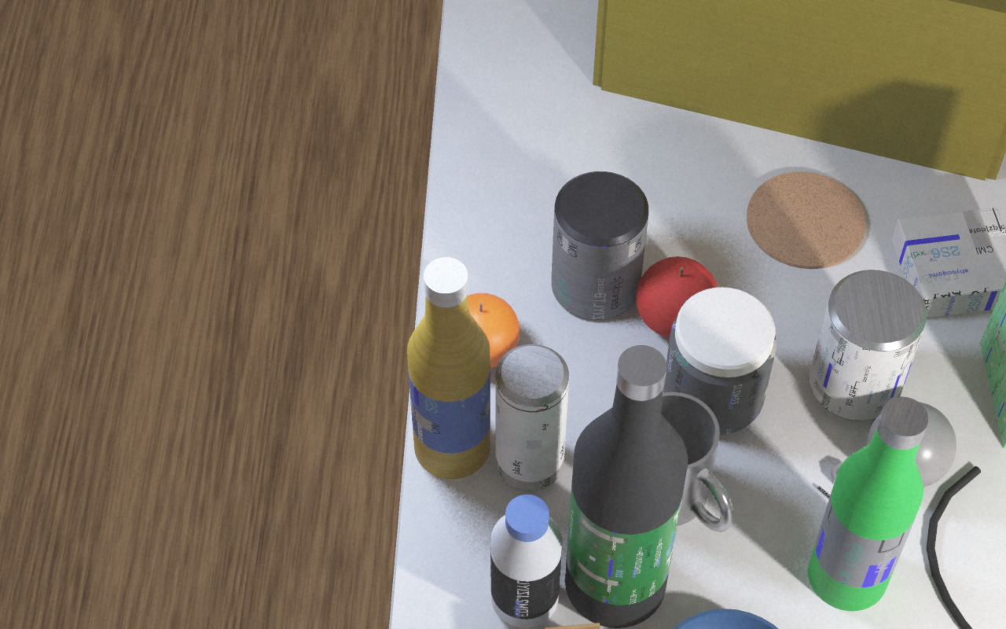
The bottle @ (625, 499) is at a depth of 119 centimeters.
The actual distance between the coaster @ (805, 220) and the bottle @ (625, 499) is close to 45 centimeters.
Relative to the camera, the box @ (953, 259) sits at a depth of 150 centimeters.
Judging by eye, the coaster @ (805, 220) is 156 centimeters from the camera.
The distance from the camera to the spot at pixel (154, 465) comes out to 230 centimeters.
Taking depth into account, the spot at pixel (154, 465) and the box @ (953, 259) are 116 centimeters apart.
